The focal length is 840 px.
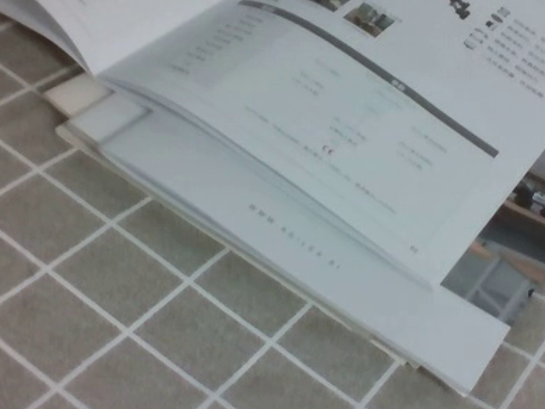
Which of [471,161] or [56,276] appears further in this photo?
[471,161]

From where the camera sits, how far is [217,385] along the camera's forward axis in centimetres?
35.2

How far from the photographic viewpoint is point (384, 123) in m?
0.456

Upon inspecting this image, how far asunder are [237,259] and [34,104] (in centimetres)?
14.3

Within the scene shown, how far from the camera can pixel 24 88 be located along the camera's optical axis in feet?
1.506

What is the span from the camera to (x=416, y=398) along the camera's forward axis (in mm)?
364

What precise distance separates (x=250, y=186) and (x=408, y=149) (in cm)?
9.3

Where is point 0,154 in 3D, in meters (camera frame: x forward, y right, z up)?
(0.423, -0.134, 0.024)

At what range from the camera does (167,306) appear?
376mm

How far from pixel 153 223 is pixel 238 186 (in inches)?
1.77

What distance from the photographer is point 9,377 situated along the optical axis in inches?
13.35

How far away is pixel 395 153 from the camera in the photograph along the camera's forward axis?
0.444 metres

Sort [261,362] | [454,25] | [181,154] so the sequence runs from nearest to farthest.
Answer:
[261,362] → [181,154] → [454,25]

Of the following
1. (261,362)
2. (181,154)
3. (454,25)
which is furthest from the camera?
(454,25)

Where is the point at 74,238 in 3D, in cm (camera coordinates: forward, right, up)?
(39.4, -9.2, -1.6)

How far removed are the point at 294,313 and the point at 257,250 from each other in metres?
0.035

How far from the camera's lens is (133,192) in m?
0.420

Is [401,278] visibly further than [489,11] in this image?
No

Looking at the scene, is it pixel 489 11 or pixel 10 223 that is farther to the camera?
pixel 489 11

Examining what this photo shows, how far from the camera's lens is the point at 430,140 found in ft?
1.508

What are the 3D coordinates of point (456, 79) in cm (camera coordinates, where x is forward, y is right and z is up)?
(50.1, 10.9, 7.4)

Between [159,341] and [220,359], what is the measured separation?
0.028 metres

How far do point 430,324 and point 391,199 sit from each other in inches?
2.81
